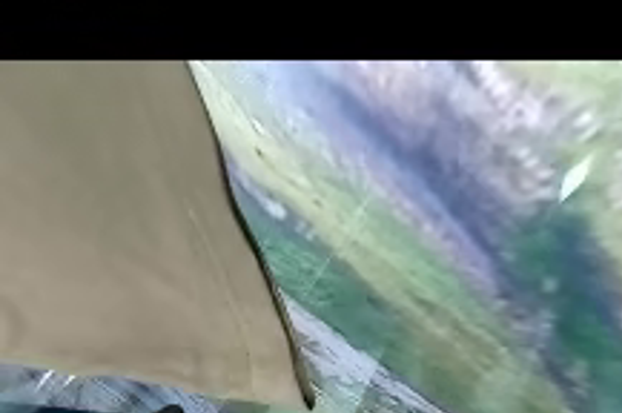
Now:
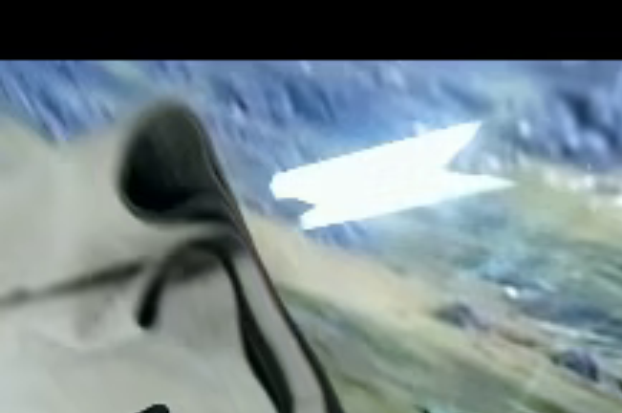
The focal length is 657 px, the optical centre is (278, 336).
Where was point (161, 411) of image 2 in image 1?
on the gripper
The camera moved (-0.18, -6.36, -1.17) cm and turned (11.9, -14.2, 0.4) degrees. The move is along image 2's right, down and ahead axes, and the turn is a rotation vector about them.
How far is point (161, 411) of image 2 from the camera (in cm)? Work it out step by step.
Same point in image 1: it moves with the camera, so can't triangulate
Depth ≈ 16.2 cm
